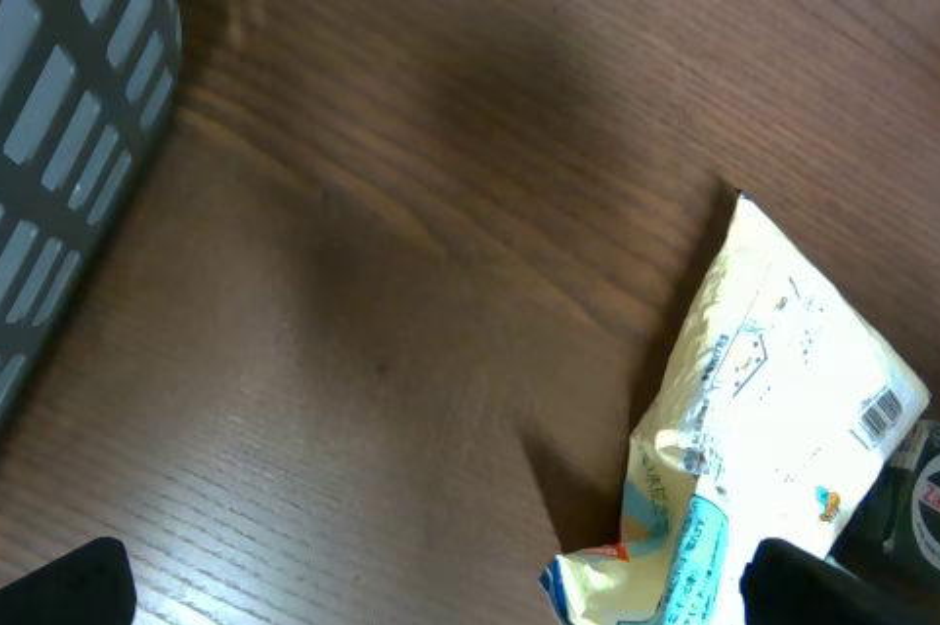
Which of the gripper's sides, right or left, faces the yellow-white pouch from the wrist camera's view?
right
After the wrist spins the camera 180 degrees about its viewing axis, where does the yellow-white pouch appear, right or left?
left
